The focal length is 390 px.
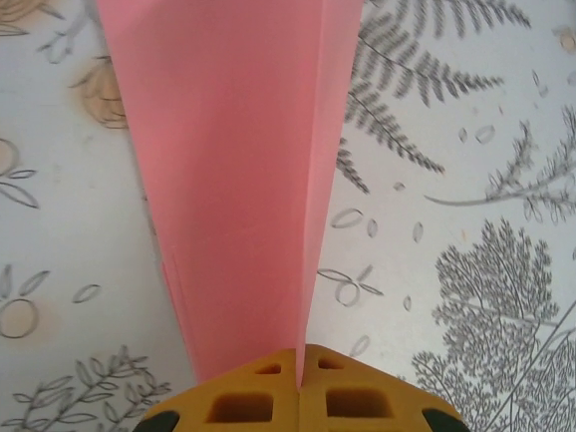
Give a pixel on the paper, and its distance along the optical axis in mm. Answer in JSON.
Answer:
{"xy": [238, 182], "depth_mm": 103}

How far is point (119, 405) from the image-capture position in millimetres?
90

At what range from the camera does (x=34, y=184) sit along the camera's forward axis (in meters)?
0.091

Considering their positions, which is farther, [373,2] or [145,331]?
[373,2]

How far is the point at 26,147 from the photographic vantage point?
0.091 meters

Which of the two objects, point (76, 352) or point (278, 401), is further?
point (76, 352)

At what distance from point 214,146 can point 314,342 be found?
58 mm

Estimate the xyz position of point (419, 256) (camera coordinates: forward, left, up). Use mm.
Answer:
(117, -39, -12)

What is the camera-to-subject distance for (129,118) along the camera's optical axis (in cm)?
9.8

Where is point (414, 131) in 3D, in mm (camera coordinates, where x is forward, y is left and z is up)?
(123, -40, 27)

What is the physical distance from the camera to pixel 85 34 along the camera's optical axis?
98 millimetres

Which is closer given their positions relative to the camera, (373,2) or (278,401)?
(278,401)

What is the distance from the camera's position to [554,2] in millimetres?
149

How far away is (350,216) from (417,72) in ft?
0.176

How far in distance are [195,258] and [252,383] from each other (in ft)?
0.122

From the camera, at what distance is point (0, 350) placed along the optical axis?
0.278ft

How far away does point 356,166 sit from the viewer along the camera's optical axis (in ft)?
0.378
